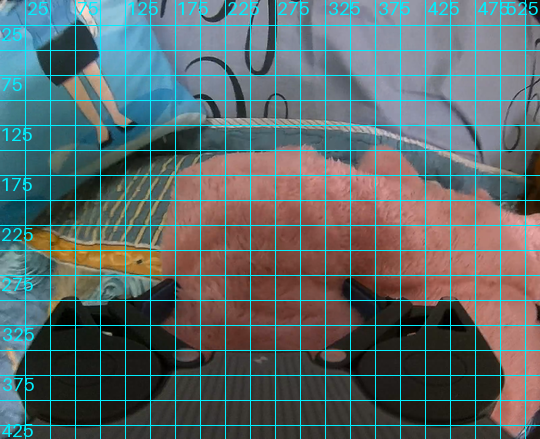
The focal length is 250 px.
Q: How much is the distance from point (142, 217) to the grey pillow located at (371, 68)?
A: 25.8 cm
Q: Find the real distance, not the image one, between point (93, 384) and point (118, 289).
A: 16.5 cm
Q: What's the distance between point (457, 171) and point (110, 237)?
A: 40.1 cm
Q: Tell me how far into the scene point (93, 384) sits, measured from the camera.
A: 4.2 cm
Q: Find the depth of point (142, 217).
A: 22.2 cm
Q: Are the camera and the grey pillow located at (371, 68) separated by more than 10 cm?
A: yes
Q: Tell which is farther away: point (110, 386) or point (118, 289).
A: point (118, 289)
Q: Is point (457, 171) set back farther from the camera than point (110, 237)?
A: yes
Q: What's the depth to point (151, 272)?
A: 19.2 cm
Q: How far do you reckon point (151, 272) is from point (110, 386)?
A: 15.7 cm
